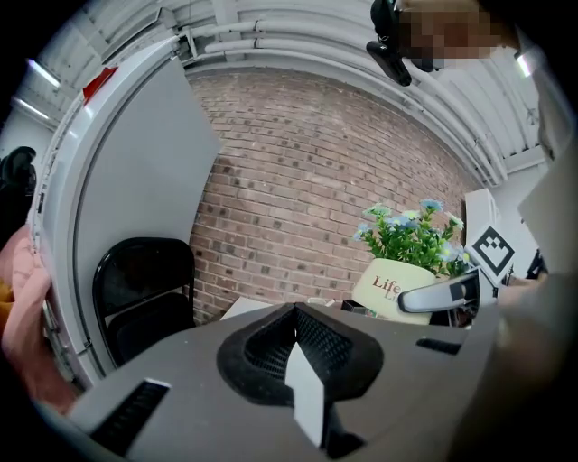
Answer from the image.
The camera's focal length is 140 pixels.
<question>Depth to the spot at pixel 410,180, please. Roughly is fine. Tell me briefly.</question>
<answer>Estimated at 21 inches.</answer>
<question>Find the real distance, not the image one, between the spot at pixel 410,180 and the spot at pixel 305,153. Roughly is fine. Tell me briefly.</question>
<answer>~21 inches</answer>
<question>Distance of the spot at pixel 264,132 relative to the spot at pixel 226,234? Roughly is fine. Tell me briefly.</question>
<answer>Looks like 18 inches.</answer>
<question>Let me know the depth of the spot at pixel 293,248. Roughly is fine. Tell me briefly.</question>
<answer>Roughly 21 inches.</answer>
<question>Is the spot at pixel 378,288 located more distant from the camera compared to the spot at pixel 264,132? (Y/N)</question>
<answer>N</answer>
